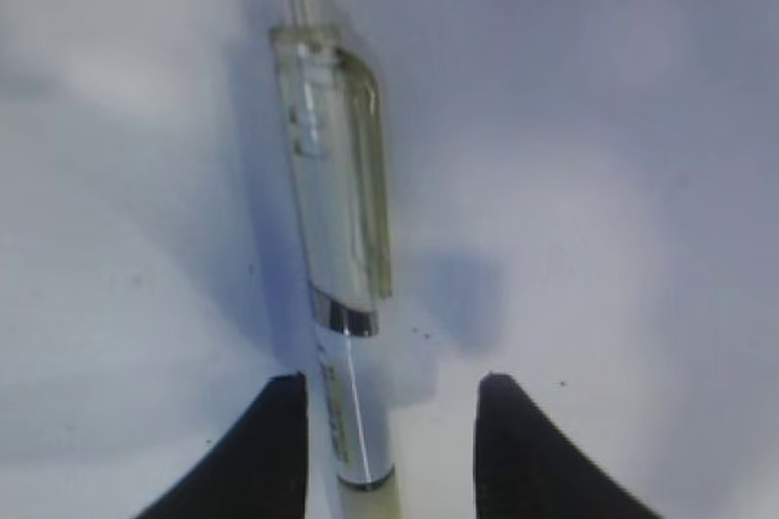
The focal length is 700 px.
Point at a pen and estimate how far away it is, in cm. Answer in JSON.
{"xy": [329, 91], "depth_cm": 10.9}
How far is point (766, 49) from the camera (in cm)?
12.1
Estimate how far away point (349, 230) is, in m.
0.12
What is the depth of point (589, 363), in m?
0.14
